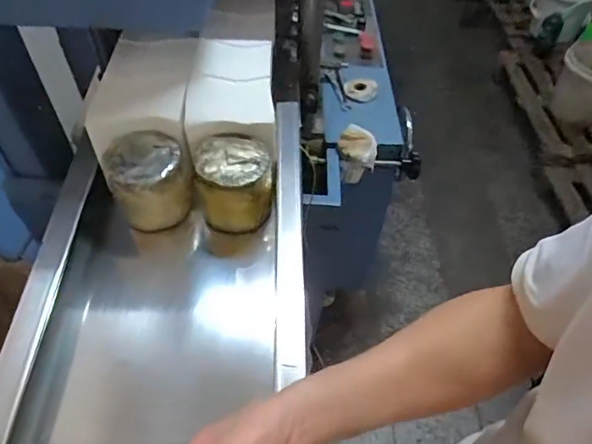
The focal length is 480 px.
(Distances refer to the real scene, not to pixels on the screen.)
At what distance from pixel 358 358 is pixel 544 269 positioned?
0.570 ft

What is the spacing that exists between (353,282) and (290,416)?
132.3 cm

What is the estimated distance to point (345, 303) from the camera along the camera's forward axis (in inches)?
65.48

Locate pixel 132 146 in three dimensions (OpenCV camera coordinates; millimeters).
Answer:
(-211, -98, 630)

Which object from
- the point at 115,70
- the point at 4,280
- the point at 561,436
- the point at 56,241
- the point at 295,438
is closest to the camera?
the point at 561,436

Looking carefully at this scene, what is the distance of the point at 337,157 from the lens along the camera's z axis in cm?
96.6

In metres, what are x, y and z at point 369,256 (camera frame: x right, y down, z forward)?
(0.270, 0.125, 1.753)

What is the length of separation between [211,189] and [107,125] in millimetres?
153

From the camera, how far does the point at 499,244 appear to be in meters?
2.005

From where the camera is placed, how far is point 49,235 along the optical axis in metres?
0.597

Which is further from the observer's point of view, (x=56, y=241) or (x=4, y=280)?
(x=4, y=280)

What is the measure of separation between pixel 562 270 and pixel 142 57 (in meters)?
0.618

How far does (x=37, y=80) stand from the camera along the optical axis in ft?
2.822

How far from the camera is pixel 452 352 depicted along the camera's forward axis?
0.432 m

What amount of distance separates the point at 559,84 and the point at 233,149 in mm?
1893

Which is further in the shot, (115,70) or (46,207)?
(46,207)

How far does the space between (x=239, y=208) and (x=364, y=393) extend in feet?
1.013

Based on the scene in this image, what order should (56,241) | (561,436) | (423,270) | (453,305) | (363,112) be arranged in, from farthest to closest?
(423,270)
(363,112)
(56,241)
(453,305)
(561,436)

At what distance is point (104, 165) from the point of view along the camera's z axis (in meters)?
0.615

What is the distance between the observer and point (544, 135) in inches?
87.85

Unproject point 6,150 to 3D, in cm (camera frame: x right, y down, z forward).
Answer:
(-49.9, -12.3, 84.5)

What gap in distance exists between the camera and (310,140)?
100.3cm

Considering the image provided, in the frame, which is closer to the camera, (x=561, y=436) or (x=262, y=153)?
(x=561, y=436)
